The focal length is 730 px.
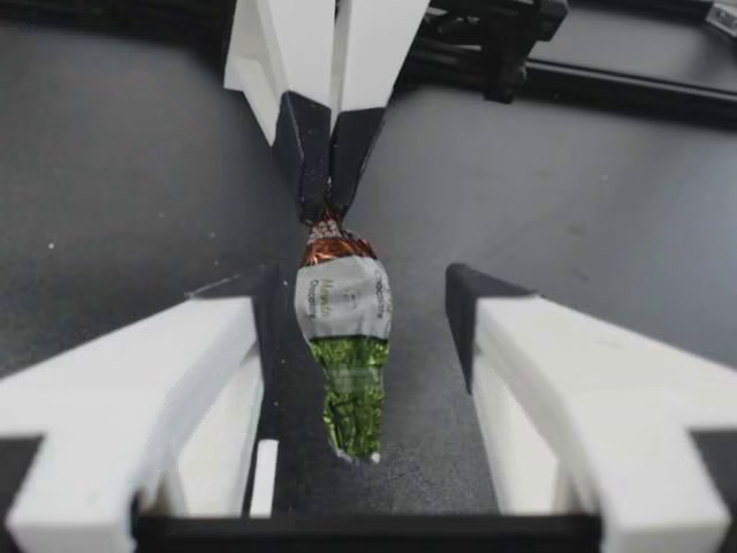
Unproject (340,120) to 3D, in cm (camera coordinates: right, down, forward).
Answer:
(-0.5, -3.6, 15.9)

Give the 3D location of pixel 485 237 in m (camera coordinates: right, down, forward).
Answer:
(0.077, -0.032, 0.474)

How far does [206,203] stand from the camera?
1.467ft

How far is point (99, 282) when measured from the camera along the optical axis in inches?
15.70

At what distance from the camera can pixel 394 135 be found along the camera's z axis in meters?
0.521

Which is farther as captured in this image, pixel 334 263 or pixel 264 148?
pixel 264 148

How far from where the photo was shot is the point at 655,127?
58.9 centimetres

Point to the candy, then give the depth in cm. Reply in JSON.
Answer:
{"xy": [342, 334], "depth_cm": 14.0}

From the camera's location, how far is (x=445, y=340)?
1.370 feet

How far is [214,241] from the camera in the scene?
43.1 cm

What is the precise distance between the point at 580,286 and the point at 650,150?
17.1 centimetres

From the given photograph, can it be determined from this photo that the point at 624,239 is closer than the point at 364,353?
No

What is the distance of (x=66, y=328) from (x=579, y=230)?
327mm

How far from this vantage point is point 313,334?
14.2cm

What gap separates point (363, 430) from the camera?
0.143m

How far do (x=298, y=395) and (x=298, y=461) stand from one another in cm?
3.6

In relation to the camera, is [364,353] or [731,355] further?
[731,355]

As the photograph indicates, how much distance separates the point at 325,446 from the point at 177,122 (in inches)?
9.71
